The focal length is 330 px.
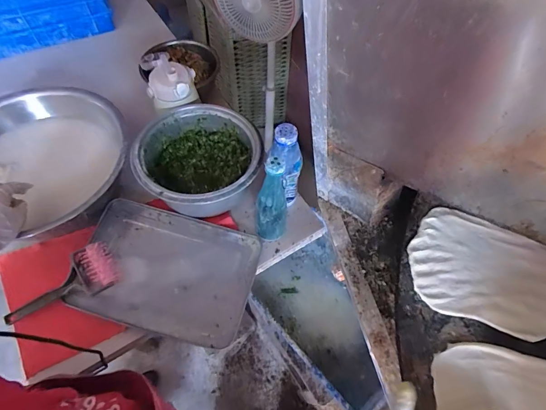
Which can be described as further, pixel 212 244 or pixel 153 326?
pixel 212 244

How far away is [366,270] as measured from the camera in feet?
1.902

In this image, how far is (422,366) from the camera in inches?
17.49

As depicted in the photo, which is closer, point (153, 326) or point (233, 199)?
point (153, 326)

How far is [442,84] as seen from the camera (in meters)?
0.310

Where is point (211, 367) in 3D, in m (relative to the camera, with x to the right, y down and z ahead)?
(-0.234, 0.617, 1.265)

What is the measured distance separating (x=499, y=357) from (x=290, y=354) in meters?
0.524

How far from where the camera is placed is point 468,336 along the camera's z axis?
452mm

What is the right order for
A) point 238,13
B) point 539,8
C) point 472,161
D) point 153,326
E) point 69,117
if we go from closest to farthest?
point 539,8
point 472,161
point 153,326
point 69,117
point 238,13

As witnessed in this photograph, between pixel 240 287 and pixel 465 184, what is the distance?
1.391 ft

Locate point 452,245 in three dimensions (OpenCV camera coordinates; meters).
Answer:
(0.275, 0.061, 0.509)

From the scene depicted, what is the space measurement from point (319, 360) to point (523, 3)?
83.3 centimetres

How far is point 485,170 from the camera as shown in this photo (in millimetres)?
354

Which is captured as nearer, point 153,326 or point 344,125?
point 344,125

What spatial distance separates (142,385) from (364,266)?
38.6 cm

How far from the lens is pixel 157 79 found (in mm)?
717

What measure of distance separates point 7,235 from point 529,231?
0.757 metres

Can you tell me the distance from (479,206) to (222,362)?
3.745 feet

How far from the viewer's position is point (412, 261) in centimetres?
50.9

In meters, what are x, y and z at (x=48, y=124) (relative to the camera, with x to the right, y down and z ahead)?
(-0.533, -0.192, 0.789)

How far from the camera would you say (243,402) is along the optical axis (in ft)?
3.985

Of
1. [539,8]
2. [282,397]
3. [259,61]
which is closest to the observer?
[539,8]

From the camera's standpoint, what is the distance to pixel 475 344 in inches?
17.54
